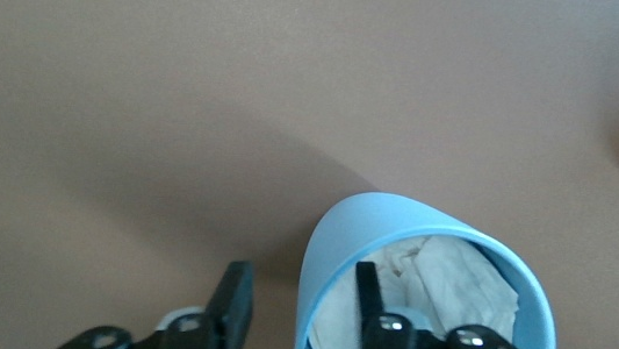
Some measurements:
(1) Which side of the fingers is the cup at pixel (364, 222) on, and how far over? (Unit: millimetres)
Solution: right 23
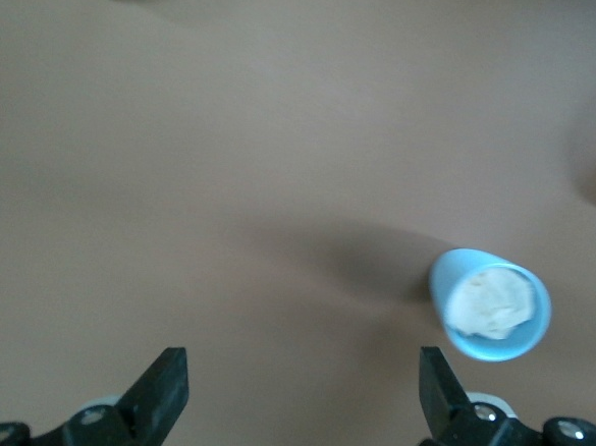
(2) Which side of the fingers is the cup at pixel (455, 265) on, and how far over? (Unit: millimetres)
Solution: right 119
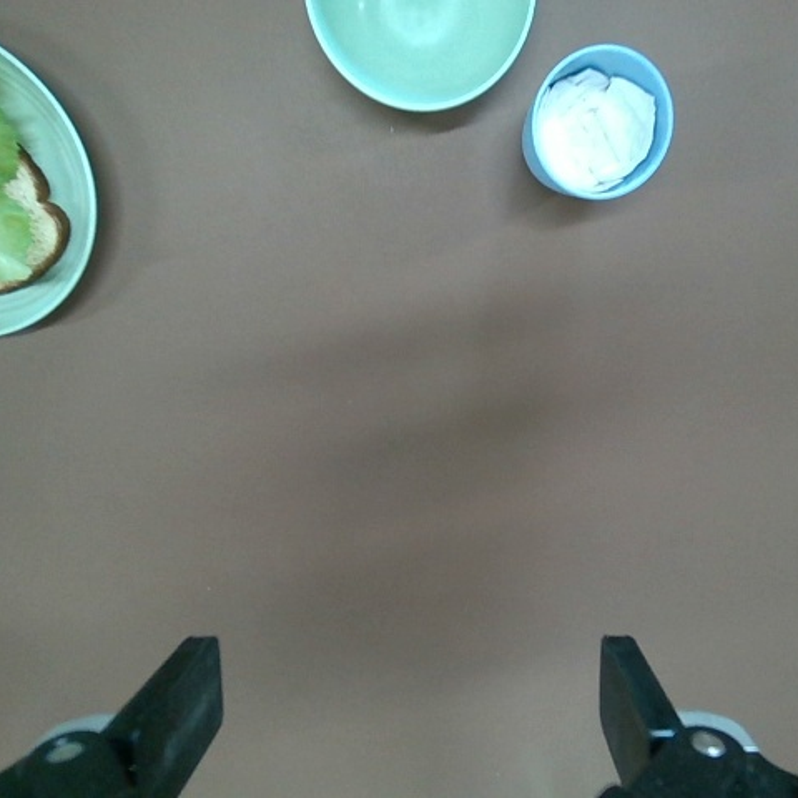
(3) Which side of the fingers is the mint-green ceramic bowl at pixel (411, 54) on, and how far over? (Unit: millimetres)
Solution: left 17
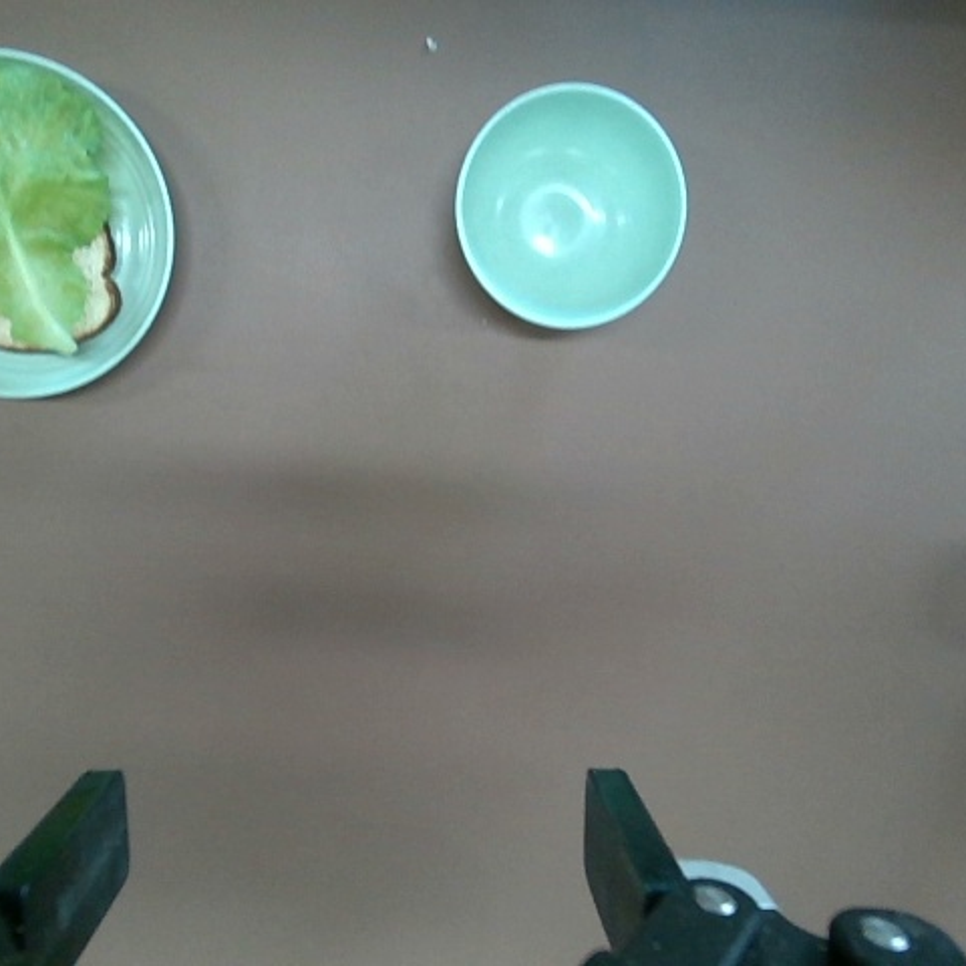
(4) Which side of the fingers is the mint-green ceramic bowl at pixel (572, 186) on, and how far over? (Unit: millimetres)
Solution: right 112
